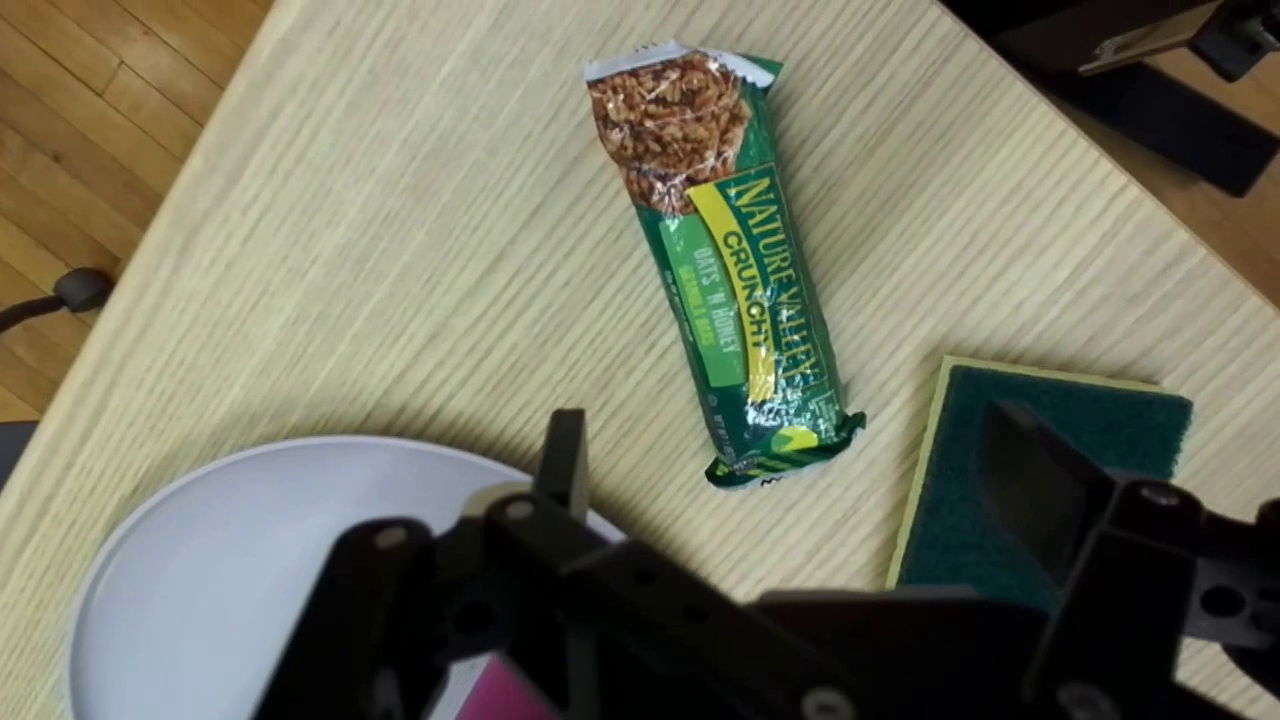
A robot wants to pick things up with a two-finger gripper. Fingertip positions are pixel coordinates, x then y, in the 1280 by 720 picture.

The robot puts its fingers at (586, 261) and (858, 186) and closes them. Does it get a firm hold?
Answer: Yes

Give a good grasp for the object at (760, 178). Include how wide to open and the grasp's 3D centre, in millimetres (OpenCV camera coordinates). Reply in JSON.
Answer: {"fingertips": [[633, 295], [835, 236]], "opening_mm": 65, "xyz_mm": [27, -29, 229]}

